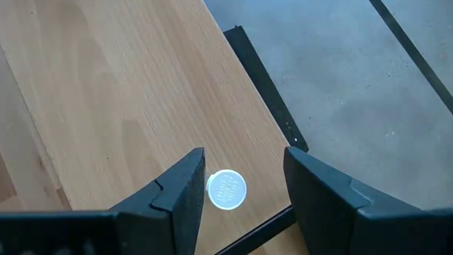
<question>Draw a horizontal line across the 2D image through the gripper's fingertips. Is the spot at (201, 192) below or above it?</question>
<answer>below</answer>
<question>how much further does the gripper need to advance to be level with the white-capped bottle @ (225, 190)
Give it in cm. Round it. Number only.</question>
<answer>5</answer>
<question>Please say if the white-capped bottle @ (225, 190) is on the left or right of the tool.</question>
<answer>left</answer>
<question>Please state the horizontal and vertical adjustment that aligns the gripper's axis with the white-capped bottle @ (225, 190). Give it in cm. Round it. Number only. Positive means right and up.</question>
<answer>(-1, -5)</answer>
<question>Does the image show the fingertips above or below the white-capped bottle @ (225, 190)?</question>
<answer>above</answer>
